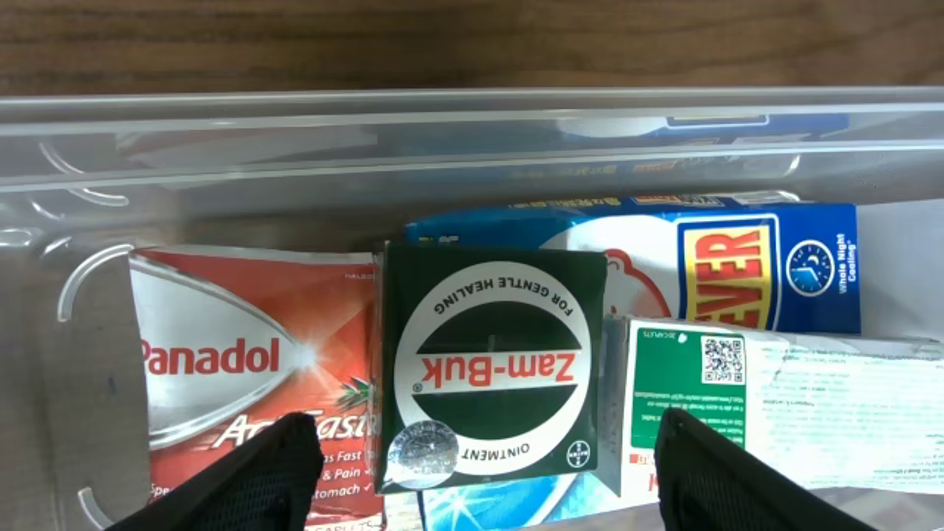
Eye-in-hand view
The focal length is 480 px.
In the wrist camera view, aligning the jaws with the container seen at (x=297, y=171) takes a move of 6.1 centimeters to the left and 2.9 centimeters up.
Looking down the gripper's axis, the fingertips are behind the container seen at (x=297, y=171) by 9.3 centimeters.
